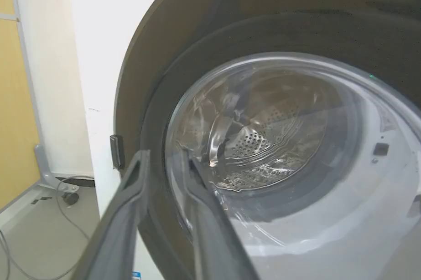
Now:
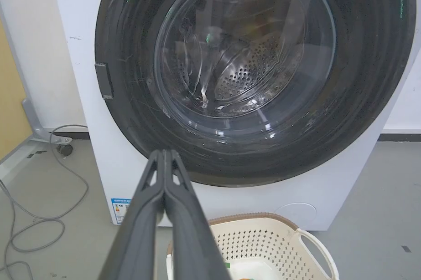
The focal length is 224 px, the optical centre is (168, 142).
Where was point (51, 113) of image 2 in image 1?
[62, 159]
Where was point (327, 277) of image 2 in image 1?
out of view
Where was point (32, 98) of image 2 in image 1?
[42, 144]
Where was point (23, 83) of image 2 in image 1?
[35, 130]
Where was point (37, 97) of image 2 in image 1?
[47, 143]
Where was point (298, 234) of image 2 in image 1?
out of view
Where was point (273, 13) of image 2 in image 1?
[290, 81]
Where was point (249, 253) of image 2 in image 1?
out of view
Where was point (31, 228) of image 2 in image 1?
out of view
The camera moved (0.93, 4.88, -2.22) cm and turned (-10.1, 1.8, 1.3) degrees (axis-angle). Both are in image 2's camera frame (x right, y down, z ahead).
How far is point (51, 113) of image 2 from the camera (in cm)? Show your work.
In image 1: (62, 159)
Lens distortion: small
Corrected for the turn = (62, 159) rotated by (10.1, -1.8, -1.3) degrees = (53, 122)
Shift in y = 122 - 113 = 9 px, too small to triangulate
Estimated depth ≈ 110.4 cm
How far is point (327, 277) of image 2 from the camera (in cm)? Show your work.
In image 1: out of view, so can't triangulate
Estimated depth ≈ 40.0 cm
